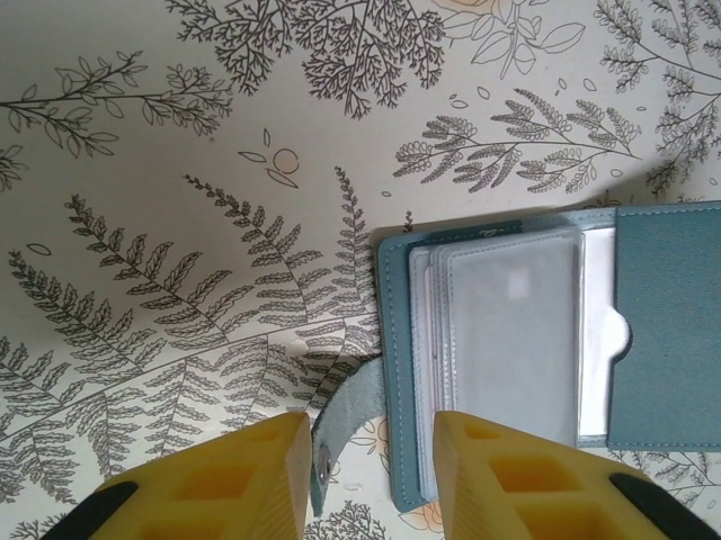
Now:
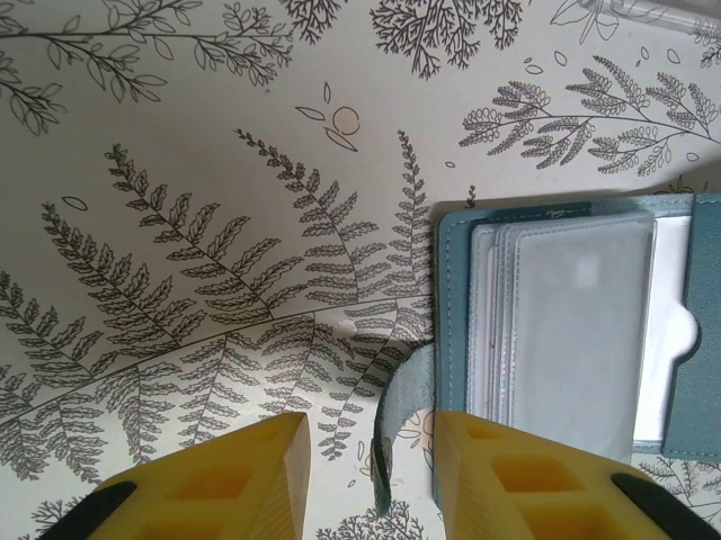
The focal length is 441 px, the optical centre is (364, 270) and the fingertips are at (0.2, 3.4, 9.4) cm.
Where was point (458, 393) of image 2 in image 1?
[407, 402]
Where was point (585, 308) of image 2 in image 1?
[520, 317]
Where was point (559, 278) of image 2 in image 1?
[492, 292]
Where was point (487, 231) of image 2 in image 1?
[422, 252]
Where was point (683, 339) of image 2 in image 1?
[618, 339]
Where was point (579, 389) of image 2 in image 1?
[521, 392]
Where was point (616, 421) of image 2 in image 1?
[559, 419]
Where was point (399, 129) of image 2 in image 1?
[336, 166]
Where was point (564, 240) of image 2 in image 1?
[494, 257]
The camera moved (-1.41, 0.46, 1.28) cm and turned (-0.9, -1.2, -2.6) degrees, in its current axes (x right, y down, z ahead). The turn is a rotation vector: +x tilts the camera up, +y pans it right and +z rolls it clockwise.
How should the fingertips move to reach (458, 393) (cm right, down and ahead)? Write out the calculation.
Same point in image 1: (407, 402)
Lens distortion: small
Corrected for the turn = (407, 402) rotated by (0.9, 1.2, 2.6) degrees = (410, 397)
Disparity in x = 410 - 458 = -48 px
Pixels from centre = 410 - 364 = 46 px
Depth = (focal length * move right - pixels from centre * move ahead) / disparity = (441 * (-1.41) - 46 * 1.28) / (-48) = (-621.81 - 58.88) / (-48) = -680.69 / (-48) = 14.2 cm
Right of the camera = (x - centre x) * depth / focal length = (458 - 364) * 14.2 / 441 = 3.0 cm
Down from the camera = (y - centre y) * depth / focal length = (393 - 270) * 14.2 / 441 = 4.0 cm
Offset = (right, down, depth) - fingertips = (3.0, 4.0, 14.2) - (0.2, 3.4, 9.4) = (2.8, 0.6, 4.8) cm
Is that point where the fingertips would close? no
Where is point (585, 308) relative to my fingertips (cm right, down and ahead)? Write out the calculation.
Same point in image 1: (520, 317)
Lens distortion: small
Corrected for the turn = (520, 317) rotated by (0.9, 1.2, 2.6) degrees = (528, 318)
Disparity in x = 528 - 585 = -57 px
Pixels from centre = 528 - 364 = 164 px
Depth = (focal length * move right - pixels from centre * move ahead) / disparity = (441 * (-1.41) - 164 * 1.28) / (-57) = (-621.81 - 209.92) / (-57) = -831.73 / (-57) = 14.6 cm
Right of the camera = (x - centre x) * depth / focal length = (585 - 364) * 14.6 / 441 = 7.3 cm
Down from the camera = (y - centre y) * depth / focal length = (308 - 270) * 14.6 / 441 = 1.3 cm
Offset = (right, down, depth) - fingertips = (7.3, 1.3, 14.6) - (0.2, 3.4, 9.4) = (7.1, -2.1, 5.2) cm
Is that point where the fingertips would close? no
